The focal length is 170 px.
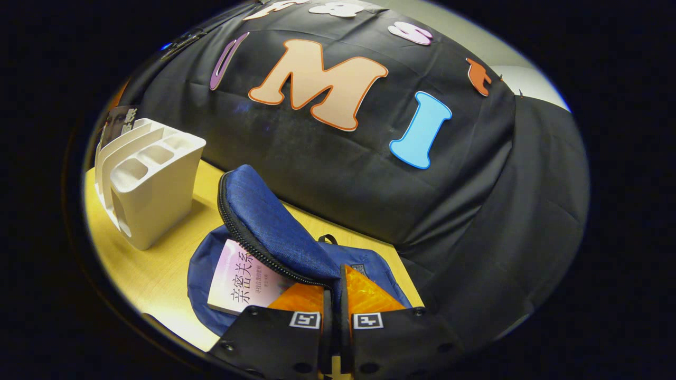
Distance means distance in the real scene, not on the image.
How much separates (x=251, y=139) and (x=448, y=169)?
0.744 meters

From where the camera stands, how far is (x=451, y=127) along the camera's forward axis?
498 millimetres

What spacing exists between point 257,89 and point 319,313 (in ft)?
2.112

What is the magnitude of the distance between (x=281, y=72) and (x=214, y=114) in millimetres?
314

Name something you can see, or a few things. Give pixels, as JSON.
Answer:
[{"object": "schoolbag", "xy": [274, 232]}]

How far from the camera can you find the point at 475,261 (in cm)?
54.1

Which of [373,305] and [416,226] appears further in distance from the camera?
[416,226]

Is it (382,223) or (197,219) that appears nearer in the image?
(197,219)

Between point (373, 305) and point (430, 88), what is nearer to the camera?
point (373, 305)

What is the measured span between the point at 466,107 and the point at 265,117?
783mm

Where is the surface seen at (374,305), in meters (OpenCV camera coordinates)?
(0.020, 0.072, 0.076)

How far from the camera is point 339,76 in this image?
41.2cm

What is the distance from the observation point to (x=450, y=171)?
0.561m

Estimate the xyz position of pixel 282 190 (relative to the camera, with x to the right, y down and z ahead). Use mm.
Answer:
(-208, -16, 599)

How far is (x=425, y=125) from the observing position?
49.2 cm

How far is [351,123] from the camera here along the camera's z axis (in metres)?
0.491

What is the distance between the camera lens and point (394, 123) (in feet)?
1.606

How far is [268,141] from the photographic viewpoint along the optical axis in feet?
1.709
